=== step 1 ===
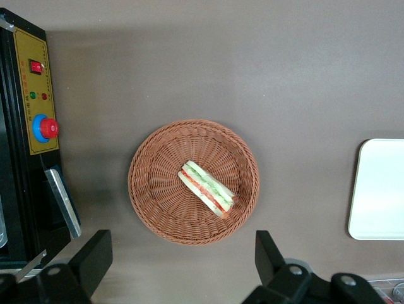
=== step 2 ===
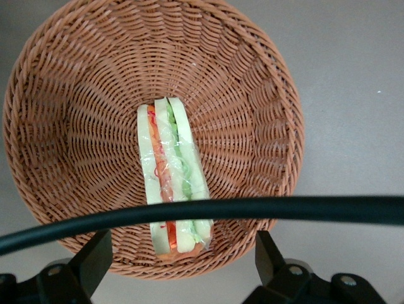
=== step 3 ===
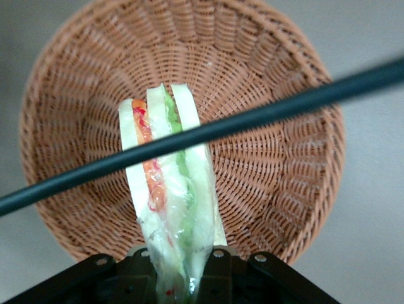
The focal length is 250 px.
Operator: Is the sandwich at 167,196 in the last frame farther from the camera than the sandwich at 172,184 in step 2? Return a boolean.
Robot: False
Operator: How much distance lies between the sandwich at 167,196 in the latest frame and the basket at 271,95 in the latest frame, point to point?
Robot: 17.0 cm
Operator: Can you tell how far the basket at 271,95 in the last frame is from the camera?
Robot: 24.0 cm
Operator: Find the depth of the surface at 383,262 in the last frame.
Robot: 27.6 cm
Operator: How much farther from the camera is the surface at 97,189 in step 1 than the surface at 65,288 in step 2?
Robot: 50.9 cm
